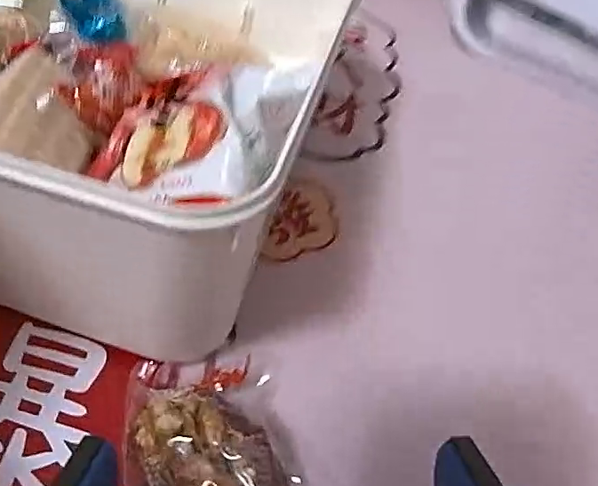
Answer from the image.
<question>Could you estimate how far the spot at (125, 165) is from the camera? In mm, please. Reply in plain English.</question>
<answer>The spot at (125, 165) lies at roughly 195 millimeters from the camera.</answer>
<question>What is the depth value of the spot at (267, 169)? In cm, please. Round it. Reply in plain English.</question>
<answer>The range from the camera to the spot at (267, 169) is 19 centimeters.</answer>
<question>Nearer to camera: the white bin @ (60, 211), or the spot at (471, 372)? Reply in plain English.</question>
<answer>From the camera's viewpoint, the closer of the white bin @ (60, 211) and the spot at (471, 372) is the white bin @ (60, 211).</answer>
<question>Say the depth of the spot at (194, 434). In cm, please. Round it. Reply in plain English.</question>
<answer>The spot at (194, 434) is at a depth of 14 centimeters.</answer>
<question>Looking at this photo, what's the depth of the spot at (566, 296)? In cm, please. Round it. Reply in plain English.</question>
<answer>The spot at (566, 296) lies at roughly 25 centimeters from the camera.</answer>
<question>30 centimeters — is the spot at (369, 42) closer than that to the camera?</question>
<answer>No</answer>
